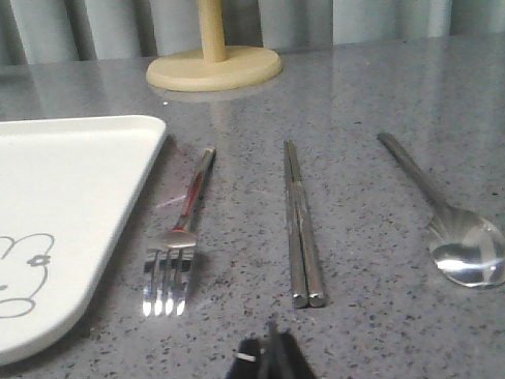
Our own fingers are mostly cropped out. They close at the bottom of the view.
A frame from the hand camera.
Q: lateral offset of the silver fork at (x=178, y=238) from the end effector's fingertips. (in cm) 4.4 centimetres to the left
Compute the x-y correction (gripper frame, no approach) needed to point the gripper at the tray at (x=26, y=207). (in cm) 14.9 centimetres to the left, 2.3 centimetres down
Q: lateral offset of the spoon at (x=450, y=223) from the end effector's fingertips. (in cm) 9.5 centimetres to the right
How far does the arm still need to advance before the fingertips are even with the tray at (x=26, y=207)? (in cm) 20.3 centimetres
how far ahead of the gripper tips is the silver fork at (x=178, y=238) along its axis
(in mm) 132 millimetres
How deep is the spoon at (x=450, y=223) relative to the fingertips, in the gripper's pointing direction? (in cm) 15.6 centimetres
